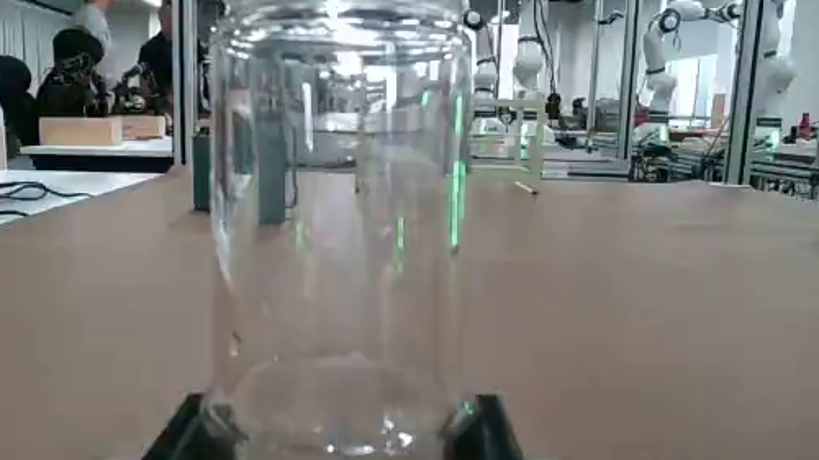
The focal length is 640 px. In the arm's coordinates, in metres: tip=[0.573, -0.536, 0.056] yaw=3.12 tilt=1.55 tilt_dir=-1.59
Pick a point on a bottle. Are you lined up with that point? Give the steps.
Bottle: pixel (341, 64)
Spot straight below the gripper: below the picture
Gap right in the picture ≈ 0.002 m
Gap up in the picture ≈ -0.043 m (as if seen from straight overhead; perspective puts the point's pixel above the landing spot)
Picture right, in the arm's axes = (cos(yaw), sin(yaw)) = (cos(3.12), sin(3.12)) = (-1.000, 0.022)
Picture up, in the arm's axes = (-sin(yaw), cos(yaw)) = (-0.022, -1.000)
Move = gap right * picture right + gap up * picture up = 0.002 * (-1.000, 0.022) + (-0.043) * (-0.022, -1.000) = (-0.001, 0.043) m
Target = tip + move = (0.573, -0.536) + (-0.001, 0.043) = (0.572, -0.493) m
Length of the move = sqrt((-0.001)^2 + 0.043^2) = 0.043 m
Lined up (within 0.02 m)? 0.043 >= 0.02, so no
